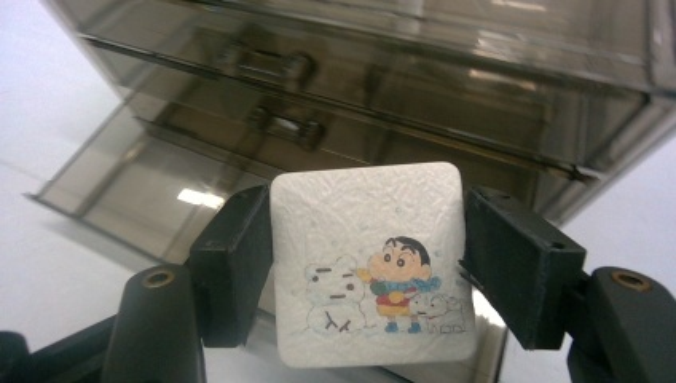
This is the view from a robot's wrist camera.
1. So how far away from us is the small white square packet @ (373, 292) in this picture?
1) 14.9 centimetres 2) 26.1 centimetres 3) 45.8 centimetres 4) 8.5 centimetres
4
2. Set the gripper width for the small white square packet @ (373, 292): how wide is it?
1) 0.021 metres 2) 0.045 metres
2
